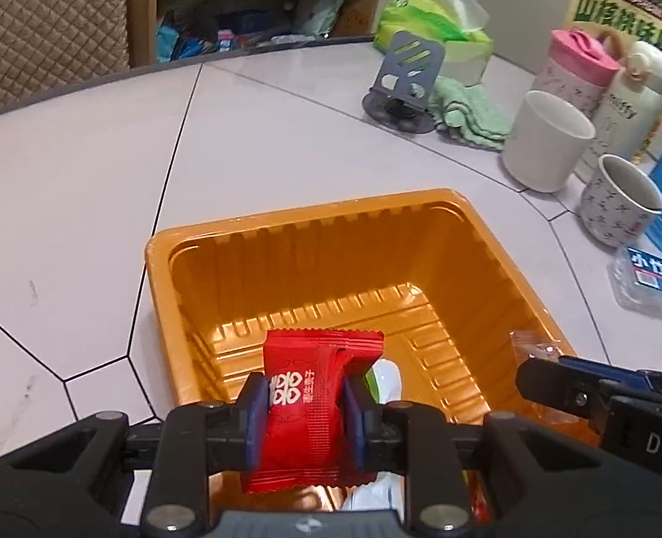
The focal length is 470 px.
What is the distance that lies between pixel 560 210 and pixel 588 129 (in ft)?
0.305

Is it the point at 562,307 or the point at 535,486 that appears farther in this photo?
the point at 562,307

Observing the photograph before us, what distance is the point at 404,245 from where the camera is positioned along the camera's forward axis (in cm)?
32.0

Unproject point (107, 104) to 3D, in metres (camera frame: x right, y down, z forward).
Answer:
(-0.233, -0.174, 0.428)

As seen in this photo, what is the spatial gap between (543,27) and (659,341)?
1009mm

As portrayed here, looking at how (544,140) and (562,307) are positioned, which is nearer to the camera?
(562,307)

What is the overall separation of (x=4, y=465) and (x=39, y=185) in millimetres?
353

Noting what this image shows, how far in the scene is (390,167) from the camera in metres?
0.438

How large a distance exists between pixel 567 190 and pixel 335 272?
33.6 centimetres

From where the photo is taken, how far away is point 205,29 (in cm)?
107.9

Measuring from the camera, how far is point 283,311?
30.5 cm

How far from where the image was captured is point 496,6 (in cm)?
111.5

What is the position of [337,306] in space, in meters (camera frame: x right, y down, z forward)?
(0.005, 0.025, 0.317)

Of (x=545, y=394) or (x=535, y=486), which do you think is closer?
(x=535, y=486)

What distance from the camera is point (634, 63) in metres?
0.387

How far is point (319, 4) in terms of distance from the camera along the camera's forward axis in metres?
1.149

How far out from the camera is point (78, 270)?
296 mm

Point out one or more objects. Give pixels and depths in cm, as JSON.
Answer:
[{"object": "orange tray", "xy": [294, 230], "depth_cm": 27.3}, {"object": "pale tiled table", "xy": [38, 174], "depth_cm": 34.8}, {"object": "matt red foil-like wrapper", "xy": [313, 406], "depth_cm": 14.4}]
